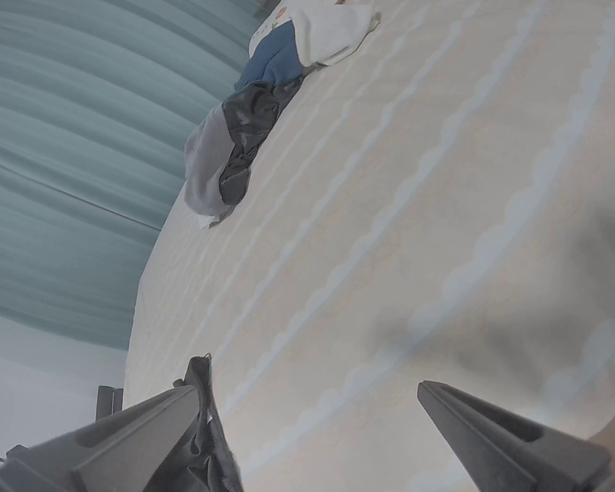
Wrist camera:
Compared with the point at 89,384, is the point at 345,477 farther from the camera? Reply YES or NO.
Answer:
NO
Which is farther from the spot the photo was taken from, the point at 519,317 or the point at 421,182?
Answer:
the point at 421,182
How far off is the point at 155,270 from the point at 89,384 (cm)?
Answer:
about 192.1 cm
